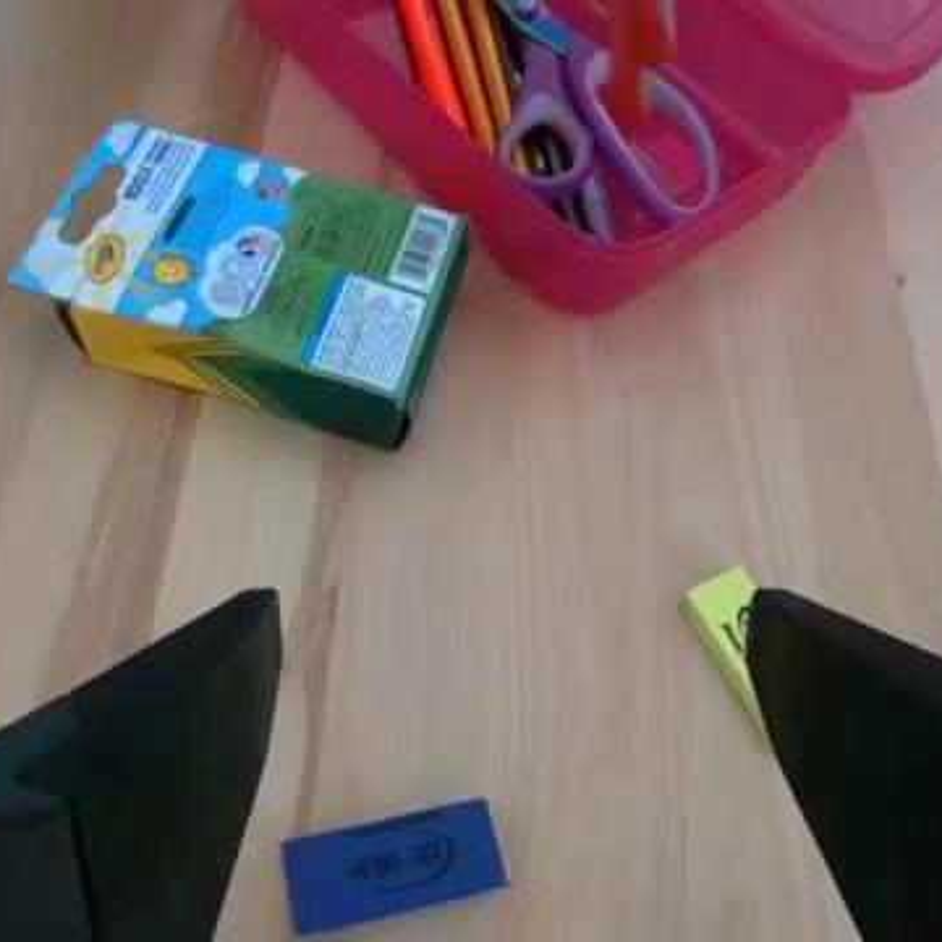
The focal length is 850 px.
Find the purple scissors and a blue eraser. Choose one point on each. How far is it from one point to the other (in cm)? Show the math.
Purple scissors: at (597, 132), depth ≈ 29.5 cm
Blue eraser: at (393, 859), depth ≈ 19.5 cm
Offset in the image plane ≈ 21.9 cm
Depth offset = 29.5 - 19.5 = 10.0 cm
Distance = √(offset in the image plane² + depth offset²) = √(21.9² + 10.0²) = 24.1 cm
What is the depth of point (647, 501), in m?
0.253
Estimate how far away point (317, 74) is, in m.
0.312
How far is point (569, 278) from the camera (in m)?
0.263
